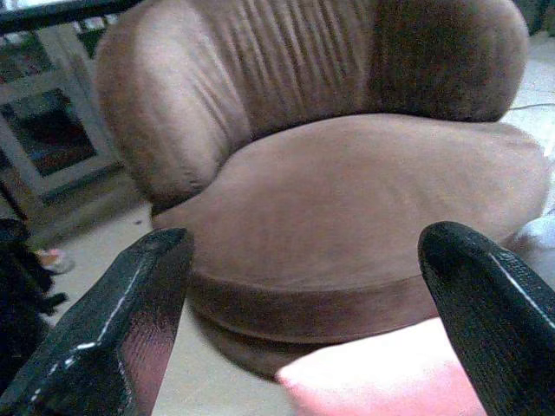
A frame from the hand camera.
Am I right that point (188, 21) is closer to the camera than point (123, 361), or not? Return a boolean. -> False
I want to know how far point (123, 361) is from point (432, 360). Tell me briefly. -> Straight line: 53.1cm.
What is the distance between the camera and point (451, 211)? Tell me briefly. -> About 51.9cm.
